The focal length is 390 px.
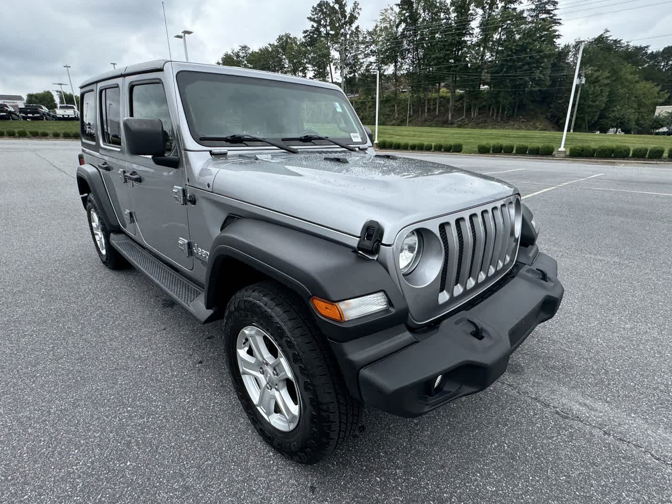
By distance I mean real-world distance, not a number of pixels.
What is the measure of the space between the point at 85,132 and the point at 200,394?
3472mm

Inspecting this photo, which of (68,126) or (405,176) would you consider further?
(68,126)

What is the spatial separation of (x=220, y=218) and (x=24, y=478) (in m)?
1.53

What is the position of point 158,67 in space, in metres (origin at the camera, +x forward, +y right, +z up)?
(2.60, -1.17, 1.22)

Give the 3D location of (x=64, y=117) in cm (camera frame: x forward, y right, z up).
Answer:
(5057, -3491, 1733)

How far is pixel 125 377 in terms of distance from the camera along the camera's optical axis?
8.36ft

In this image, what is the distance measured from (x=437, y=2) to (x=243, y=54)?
40720mm

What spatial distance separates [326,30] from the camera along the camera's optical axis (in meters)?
65.1

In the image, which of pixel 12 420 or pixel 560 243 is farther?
pixel 560 243

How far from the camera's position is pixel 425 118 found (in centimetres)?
5958

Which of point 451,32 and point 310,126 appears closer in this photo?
point 310,126

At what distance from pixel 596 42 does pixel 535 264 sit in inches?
3309

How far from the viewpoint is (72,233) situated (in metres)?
5.69

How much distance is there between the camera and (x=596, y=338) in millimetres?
2949

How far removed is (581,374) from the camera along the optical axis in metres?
2.54

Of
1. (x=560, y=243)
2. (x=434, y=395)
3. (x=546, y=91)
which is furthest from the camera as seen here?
(x=546, y=91)

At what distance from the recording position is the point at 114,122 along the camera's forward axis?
3186 mm

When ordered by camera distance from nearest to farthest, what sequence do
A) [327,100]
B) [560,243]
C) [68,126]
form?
[327,100] < [560,243] < [68,126]

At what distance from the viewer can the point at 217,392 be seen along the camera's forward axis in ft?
7.87

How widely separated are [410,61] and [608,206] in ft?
197

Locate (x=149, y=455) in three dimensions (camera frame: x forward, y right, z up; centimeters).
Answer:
(193, -93, -102)

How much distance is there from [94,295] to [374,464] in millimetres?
3154

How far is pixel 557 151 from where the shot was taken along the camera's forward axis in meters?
21.6
